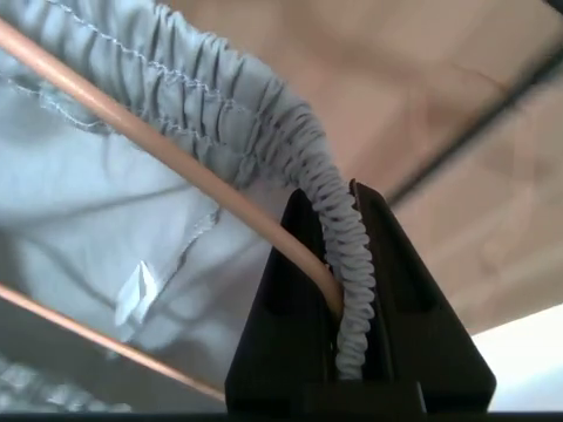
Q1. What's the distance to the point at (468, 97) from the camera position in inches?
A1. approximately 27.1 inches

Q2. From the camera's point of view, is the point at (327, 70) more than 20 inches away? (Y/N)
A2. Y

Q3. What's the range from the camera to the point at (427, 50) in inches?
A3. approximately 24.2 inches

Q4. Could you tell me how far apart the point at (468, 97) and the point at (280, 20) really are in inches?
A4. approximately 14.8 inches

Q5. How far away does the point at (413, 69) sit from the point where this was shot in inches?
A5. approximately 25.3 inches

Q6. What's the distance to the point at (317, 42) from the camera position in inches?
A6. approximately 24.0 inches

